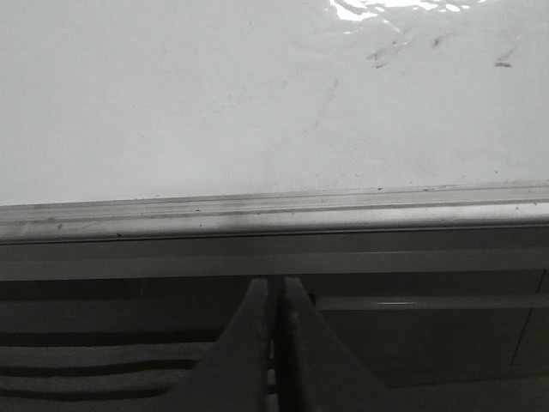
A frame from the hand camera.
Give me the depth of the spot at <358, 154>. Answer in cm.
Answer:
22.4
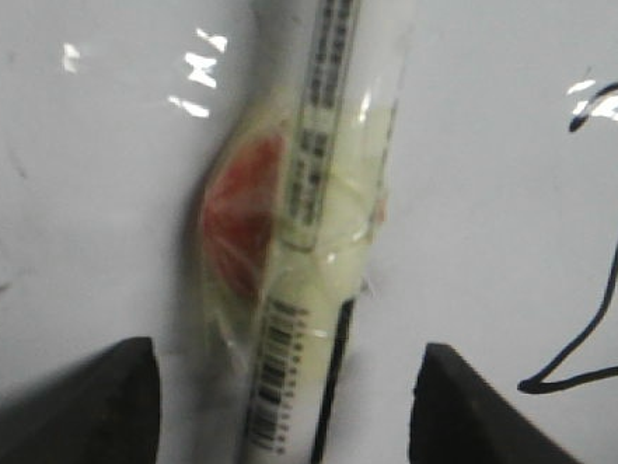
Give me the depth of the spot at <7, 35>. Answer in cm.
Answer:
9.7
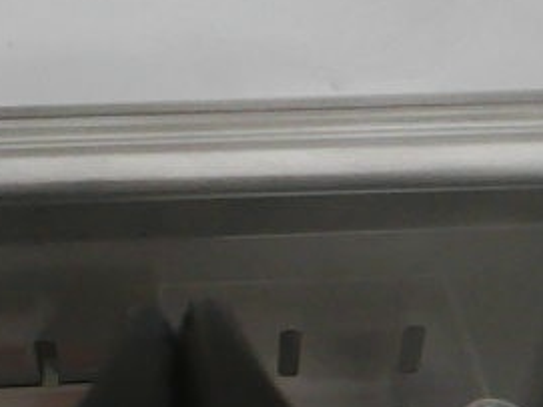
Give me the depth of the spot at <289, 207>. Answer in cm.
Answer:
22.2
